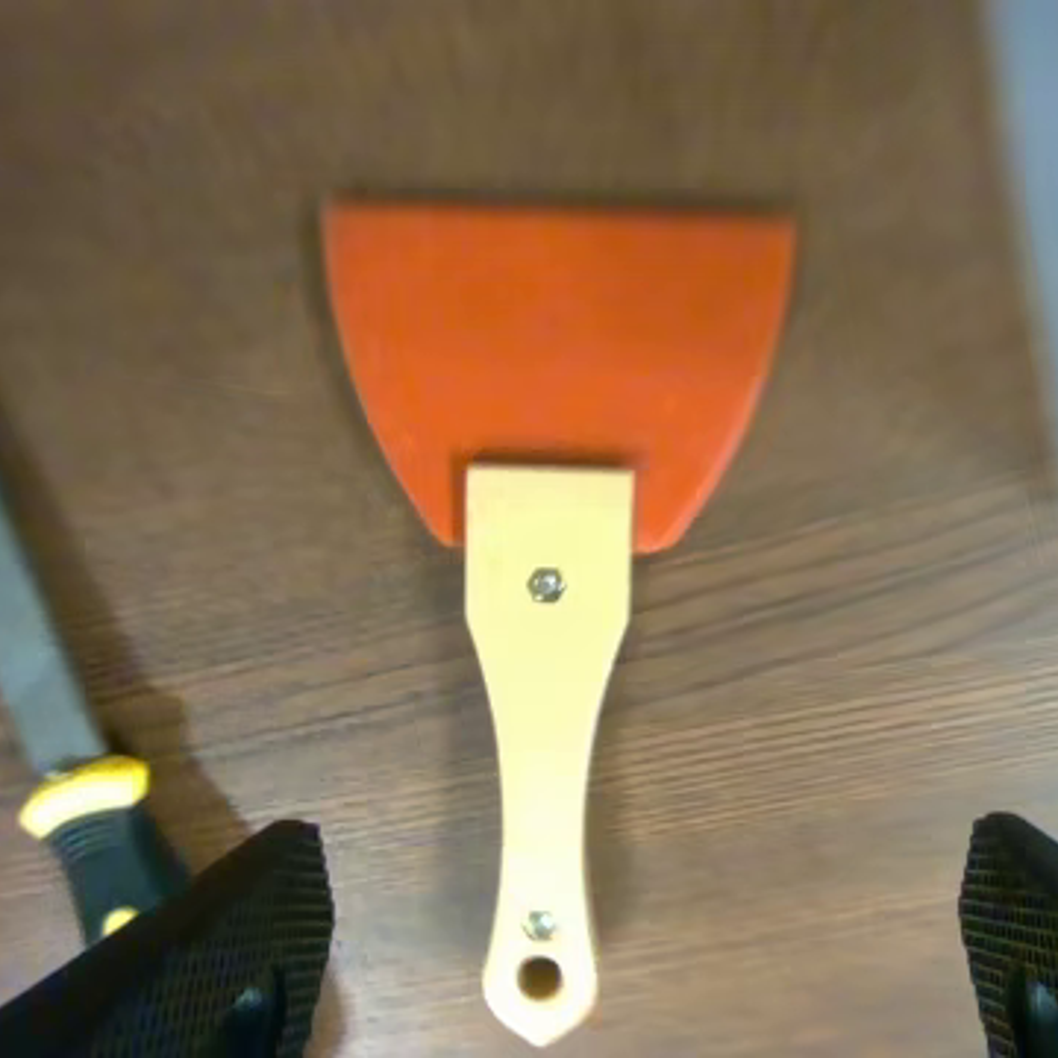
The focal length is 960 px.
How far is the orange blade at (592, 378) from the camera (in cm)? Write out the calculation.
Actual span ≈ 8.5 cm
Endpoints: (351, 370), (760, 385)
Span in pixels = √((760 − 351)² + (385 − 370)²) = 409 px
Distance = focal length × actual span ÷ span in pixels = 960 × 8.5 ÷ 409 = 20.0 cm
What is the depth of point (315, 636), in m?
0.21
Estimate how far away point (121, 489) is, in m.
0.21
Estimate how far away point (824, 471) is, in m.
0.21
